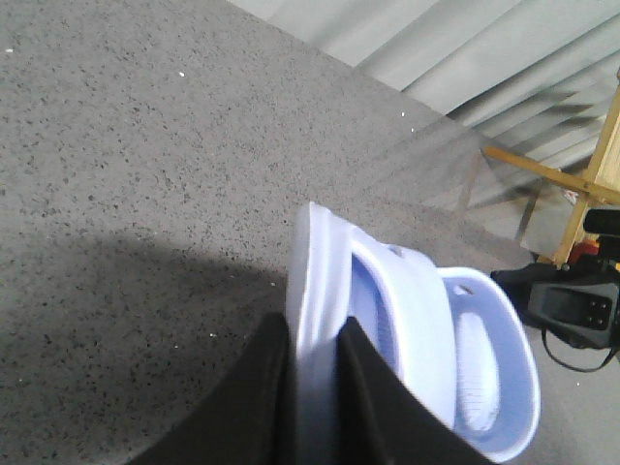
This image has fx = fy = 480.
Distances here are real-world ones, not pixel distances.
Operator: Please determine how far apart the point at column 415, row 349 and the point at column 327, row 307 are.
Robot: approximately 4.6cm
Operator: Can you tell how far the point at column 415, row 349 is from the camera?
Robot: approximately 15.0cm
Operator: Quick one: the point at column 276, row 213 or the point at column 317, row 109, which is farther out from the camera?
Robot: the point at column 317, row 109
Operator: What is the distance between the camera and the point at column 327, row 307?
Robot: approximately 11.8cm
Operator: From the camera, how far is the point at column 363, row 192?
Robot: approximately 50.9cm
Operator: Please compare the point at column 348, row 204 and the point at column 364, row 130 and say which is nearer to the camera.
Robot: the point at column 348, row 204
